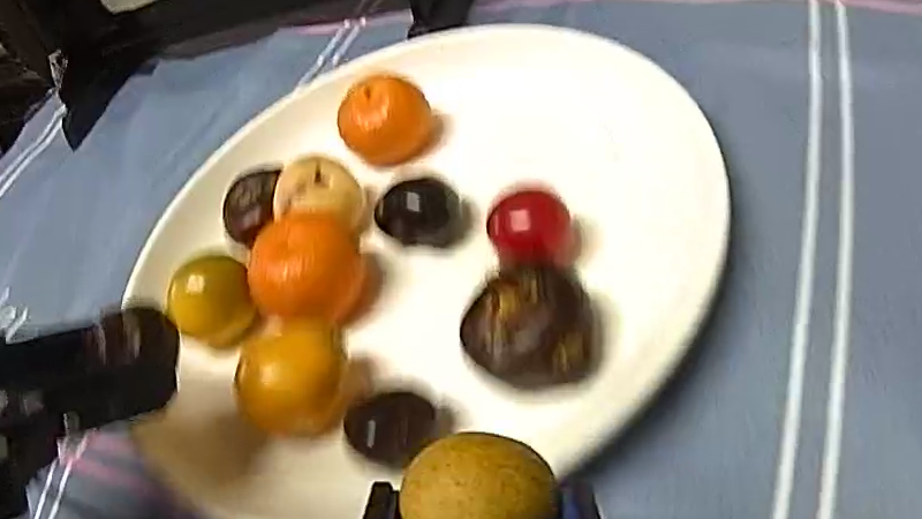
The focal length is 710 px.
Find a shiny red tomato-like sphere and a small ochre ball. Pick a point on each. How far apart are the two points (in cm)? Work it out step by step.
Shiny red tomato-like sphere: pixel (529, 224), depth ≈ 24.6 cm
Small ochre ball: pixel (478, 499), depth ≈ 11.1 cm
Difference across the image ≈ 6.5 cm
Depth difference = 24.6 - 11.1 = 13.5 cm
Total distance = √(difference across the image² + depth difference²) = √(6.5² + 13.5²) = 15.0 cm
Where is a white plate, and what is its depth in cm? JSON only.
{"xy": [536, 104], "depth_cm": 31.2}
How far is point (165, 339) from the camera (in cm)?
20.5
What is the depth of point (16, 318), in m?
0.371
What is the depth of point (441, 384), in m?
0.248
